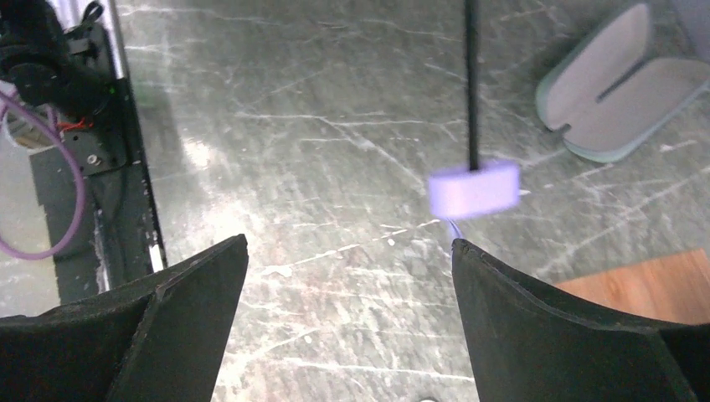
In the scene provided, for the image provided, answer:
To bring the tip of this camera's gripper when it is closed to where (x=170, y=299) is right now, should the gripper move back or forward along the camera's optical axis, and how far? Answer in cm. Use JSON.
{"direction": "back", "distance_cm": 5.9}

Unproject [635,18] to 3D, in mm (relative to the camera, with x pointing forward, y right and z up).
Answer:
(427, 326, 214)

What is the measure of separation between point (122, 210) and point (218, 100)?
0.572 ft

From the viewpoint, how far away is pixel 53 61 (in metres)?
0.341

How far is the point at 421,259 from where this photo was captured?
16.53 inches

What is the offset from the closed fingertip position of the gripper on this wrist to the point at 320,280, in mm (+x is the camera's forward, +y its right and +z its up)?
(266, -41, -75)

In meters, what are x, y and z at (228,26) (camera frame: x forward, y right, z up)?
(0.473, -0.175, 0.227)

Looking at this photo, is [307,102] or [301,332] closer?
[301,332]

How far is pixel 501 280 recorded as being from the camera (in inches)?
3.82

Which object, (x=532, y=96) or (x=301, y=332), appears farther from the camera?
(x=532, y=96)

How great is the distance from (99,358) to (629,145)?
1.561 feet

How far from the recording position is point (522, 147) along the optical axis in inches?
17.45

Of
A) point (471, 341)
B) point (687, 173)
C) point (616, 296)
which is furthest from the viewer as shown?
point (687, 173)

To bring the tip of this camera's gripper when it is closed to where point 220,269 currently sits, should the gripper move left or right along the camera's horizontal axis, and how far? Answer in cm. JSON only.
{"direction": "left", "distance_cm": 4.1}

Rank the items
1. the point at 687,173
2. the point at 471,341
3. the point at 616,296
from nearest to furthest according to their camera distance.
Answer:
the point at 471,341 < the point at 616,296 < the point at 687,173

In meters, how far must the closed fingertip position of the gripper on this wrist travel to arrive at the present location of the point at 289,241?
0.287

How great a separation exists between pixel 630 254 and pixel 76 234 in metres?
0.646

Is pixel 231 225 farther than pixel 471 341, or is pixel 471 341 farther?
pixel 231 225

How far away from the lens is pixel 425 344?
15.87 inches

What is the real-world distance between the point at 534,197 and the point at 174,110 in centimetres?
45.5

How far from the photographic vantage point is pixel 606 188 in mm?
434

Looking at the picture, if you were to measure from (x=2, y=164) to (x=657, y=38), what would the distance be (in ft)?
2.753

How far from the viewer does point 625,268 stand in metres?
0.405

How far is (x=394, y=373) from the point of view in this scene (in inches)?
15.65

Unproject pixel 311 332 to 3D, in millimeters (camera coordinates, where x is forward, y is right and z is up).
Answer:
(405, -55, -149)

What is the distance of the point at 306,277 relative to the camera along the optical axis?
416 millimetres

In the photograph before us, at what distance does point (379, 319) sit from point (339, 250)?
0.089 metres
